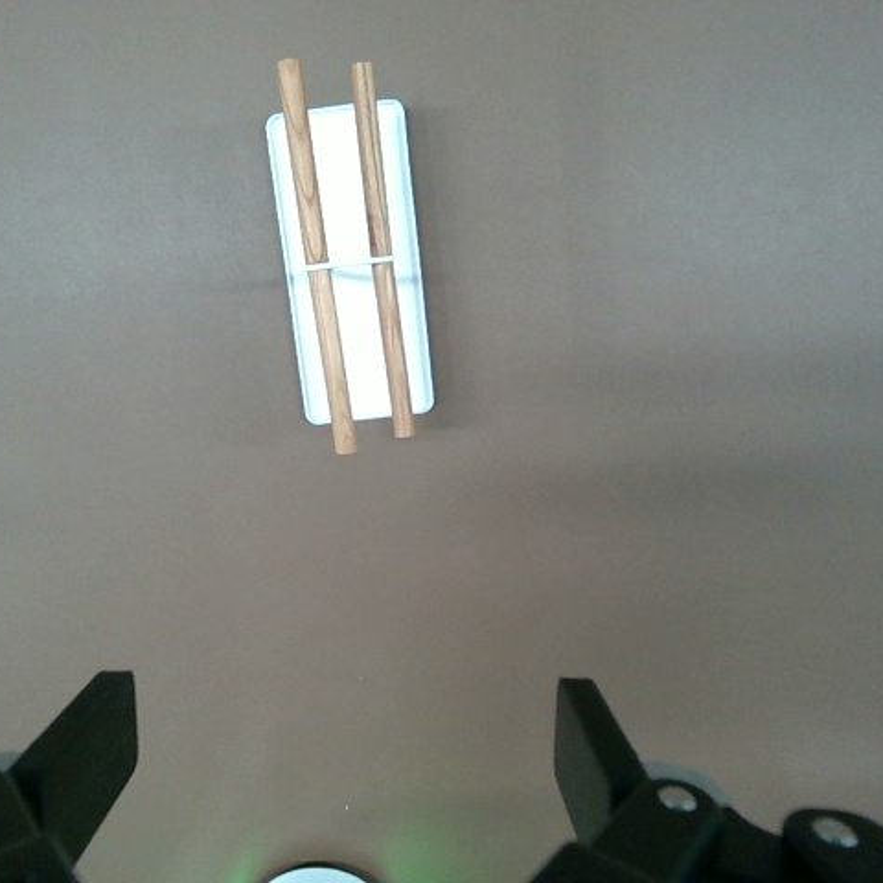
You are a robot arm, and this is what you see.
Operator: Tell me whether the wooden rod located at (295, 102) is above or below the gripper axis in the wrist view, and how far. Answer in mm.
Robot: Relative to where the jaws point in the wrist view, the wooden rod located at (295, 102) is 245 millimetres up.
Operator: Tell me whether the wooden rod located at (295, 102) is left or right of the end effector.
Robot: Measured against the claw, the wooden rod located at (295, 102) lies left.
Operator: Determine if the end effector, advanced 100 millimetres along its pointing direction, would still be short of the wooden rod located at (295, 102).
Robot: Yes
